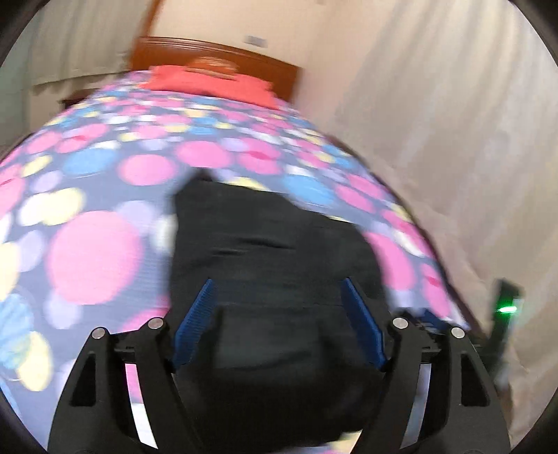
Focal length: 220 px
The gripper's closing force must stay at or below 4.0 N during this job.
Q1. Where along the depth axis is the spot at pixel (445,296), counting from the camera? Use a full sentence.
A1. The camera is separated from the spot at pixel (445,296) by 432 mm.

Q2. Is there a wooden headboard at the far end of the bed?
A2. Yes, there is

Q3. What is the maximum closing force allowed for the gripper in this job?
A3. The maximum closing force allowed is 4.0 N.

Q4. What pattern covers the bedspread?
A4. Dots

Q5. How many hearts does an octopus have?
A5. An octopus has three hearts.

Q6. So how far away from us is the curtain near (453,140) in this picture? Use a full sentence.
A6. Looking through the camera, the curtain near (453,140) is about 486 mm away.

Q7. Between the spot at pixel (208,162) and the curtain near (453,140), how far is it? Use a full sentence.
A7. The 3D distance between the curtain near (453,140) and the spot at pixel (208,162) comes to 759 mm.

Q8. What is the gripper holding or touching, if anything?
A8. A piece of black fabric

